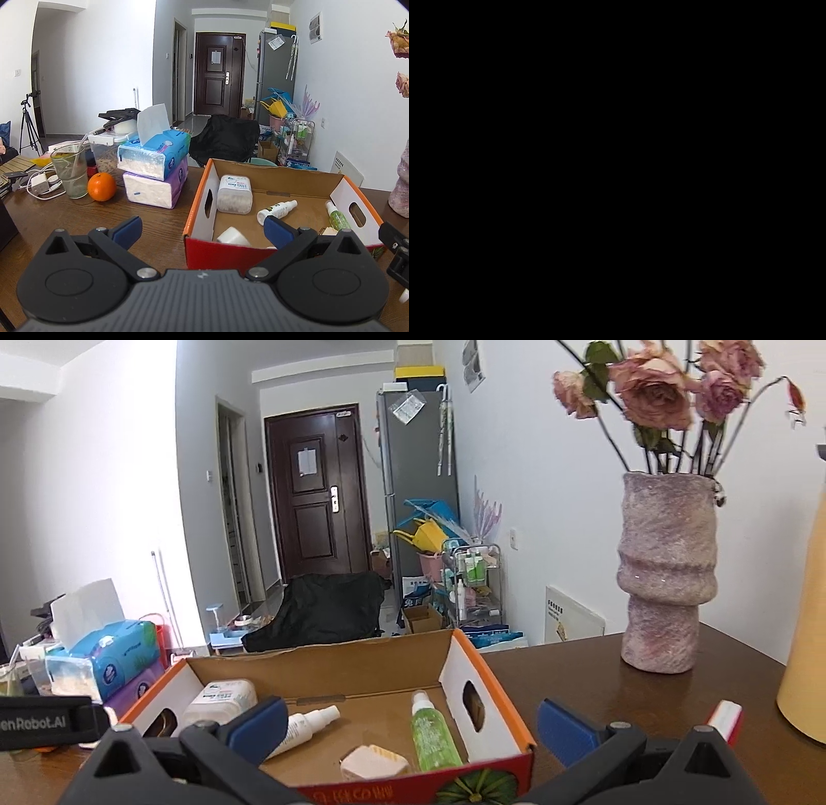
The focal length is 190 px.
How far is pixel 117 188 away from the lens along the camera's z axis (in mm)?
416

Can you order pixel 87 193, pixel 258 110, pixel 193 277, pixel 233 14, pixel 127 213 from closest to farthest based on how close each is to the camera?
1. pixel 193 277
2. pixel 127 213
3. pixel 87 193
4. pixel 258 110
5. pixel 233 14

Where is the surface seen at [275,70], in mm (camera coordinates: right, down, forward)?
(1074, -1475, 2407)

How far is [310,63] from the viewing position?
1.75 meters

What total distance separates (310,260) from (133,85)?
9.349ft

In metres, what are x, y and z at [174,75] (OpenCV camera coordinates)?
(-0.553, -1.792, 3.261)

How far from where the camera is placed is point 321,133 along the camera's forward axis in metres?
1.53

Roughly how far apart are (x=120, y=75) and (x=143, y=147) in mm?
2676

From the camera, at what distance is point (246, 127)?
5.096ft

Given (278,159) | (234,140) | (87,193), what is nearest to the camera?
(87,193)

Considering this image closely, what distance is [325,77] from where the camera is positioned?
4.571 ft

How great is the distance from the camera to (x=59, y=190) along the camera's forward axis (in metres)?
0.39

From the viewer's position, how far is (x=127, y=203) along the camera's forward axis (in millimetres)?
372

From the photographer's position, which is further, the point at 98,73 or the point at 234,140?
the point at 98,73

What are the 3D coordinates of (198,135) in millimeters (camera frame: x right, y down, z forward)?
(-46, -296, 1619)

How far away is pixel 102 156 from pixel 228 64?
4.41m

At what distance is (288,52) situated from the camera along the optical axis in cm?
221.3

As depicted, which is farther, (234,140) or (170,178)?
(234,140)

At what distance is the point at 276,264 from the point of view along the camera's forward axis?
63 mm

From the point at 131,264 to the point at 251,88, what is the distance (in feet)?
15.22

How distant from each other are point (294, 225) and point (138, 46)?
277.9cm

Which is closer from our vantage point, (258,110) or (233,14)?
(258,110)

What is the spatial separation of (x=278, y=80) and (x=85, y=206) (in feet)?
9.49
